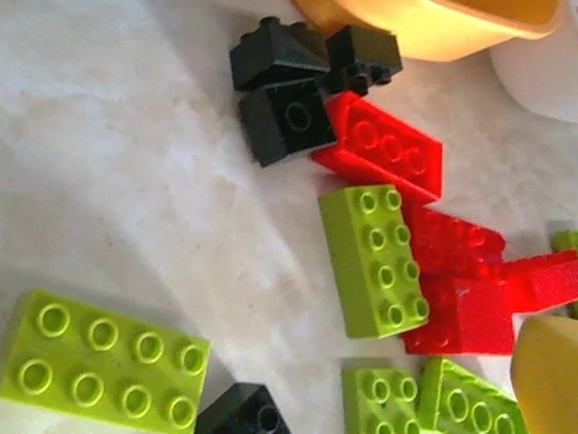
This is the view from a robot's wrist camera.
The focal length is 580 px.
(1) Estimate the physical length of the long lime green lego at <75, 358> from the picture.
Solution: 64 mm
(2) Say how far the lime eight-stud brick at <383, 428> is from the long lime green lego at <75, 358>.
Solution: 134 mm
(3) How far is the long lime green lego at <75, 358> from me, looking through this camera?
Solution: 172 mm
